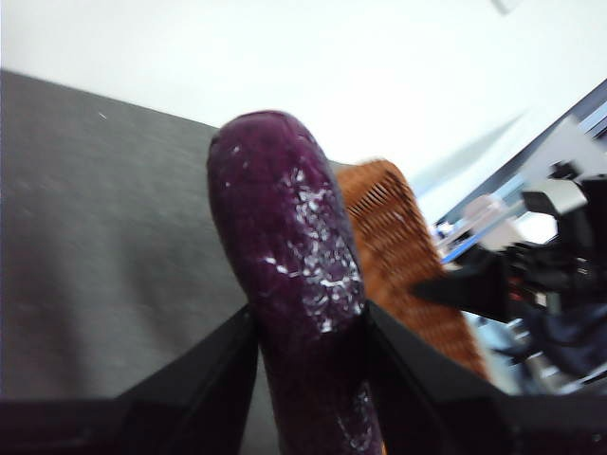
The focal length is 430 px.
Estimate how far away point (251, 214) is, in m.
0.102
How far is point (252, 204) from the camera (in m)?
0.102
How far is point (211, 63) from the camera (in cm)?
68.7
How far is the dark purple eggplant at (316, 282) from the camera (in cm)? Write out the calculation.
Actual size ≈ 3.0 cm
Edge pixels: (249, 303), (360, 270)
Size in pixels = √((360 - 249)² + (303 - 270)²) = 116 px
Distance = focal length · actual size / size in pixels = 430 · 3.0 / 116 = 11.1 cm
